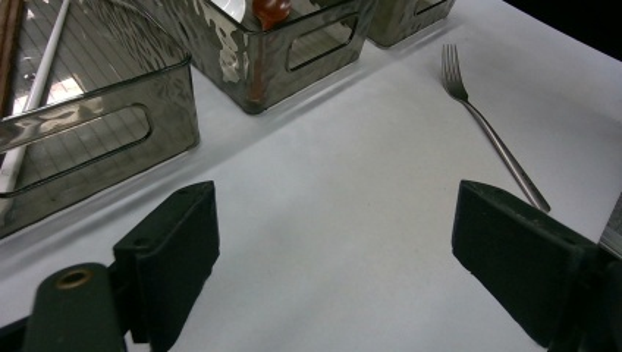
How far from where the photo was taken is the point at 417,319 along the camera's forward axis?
7.80 inches

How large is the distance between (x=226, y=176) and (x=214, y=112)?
65 mm

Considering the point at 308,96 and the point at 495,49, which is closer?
the point at 308,96

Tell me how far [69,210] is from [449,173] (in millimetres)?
280

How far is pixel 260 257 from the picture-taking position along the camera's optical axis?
203mm

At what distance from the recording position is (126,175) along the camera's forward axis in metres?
0.211

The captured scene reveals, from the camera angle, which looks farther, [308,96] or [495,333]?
[308,96]

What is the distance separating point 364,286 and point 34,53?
324mm

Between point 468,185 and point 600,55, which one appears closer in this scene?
point 468,185

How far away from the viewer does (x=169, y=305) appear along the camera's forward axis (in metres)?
0.068

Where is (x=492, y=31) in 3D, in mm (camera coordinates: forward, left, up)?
(427, -245, 196)

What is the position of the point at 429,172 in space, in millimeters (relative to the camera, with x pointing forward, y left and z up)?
(268, -99, 3)

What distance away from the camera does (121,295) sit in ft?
0.205

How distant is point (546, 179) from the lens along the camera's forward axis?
0.937ft

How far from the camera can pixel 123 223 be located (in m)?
0.200

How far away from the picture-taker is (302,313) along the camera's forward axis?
7.44 inches

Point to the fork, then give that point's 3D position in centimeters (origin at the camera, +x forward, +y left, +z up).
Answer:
(492, 132), at (30.2, -17.3, 4.2)

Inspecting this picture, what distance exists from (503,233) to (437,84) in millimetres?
299
